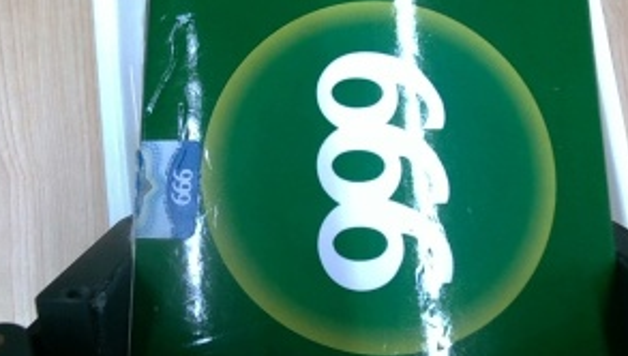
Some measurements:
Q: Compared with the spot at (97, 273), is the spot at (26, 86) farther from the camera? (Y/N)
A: Y.
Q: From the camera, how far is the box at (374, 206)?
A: Around 75 millimetres.
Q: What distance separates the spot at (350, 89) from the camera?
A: Around 78 millimetres.
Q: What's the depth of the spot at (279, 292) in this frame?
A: Around 73 millimetres.
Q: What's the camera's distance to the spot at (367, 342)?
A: Around 72 millimetres.
